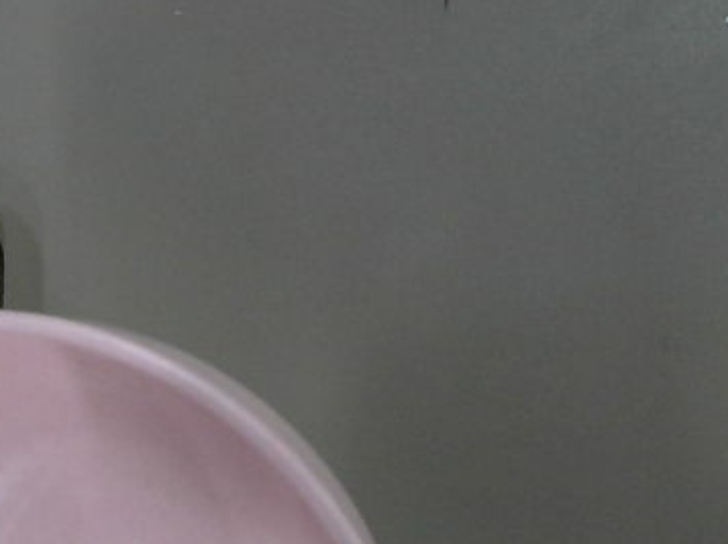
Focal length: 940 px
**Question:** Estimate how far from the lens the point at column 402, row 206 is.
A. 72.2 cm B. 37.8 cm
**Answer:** B.

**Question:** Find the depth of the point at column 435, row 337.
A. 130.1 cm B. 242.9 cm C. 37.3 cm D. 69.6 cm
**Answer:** C.

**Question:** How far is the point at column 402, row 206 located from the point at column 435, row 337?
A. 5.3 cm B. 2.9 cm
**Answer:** A.

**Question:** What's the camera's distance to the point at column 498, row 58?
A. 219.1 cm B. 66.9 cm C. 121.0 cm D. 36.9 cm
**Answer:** D.

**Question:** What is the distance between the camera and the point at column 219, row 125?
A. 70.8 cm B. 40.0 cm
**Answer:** B.

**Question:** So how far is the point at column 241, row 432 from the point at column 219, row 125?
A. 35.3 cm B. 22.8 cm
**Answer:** B.

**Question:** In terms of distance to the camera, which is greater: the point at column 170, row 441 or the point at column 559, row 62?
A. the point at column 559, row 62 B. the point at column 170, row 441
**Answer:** A.

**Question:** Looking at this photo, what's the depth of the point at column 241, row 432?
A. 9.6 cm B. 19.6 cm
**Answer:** B.

